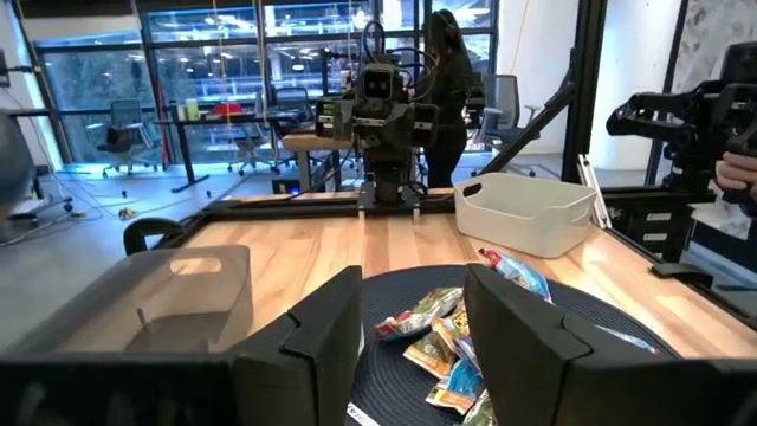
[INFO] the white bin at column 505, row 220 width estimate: 20cm
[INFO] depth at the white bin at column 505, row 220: 58cm
